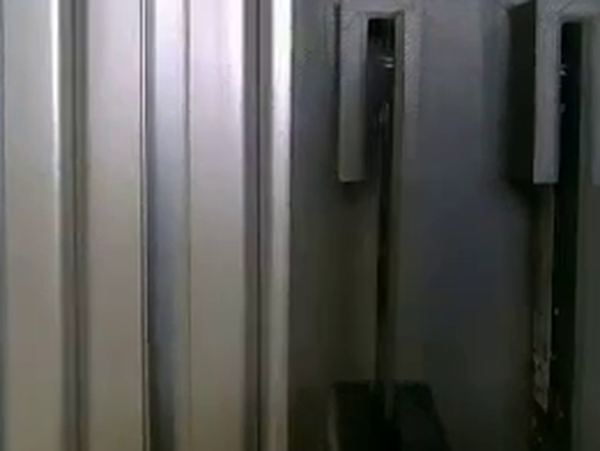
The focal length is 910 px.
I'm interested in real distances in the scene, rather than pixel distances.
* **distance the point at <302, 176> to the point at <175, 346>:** 4.9 centimeters
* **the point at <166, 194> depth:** 19.9 centimeters
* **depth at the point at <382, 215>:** 18.6 centimeters
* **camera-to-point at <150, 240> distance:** 20.0 centimeters
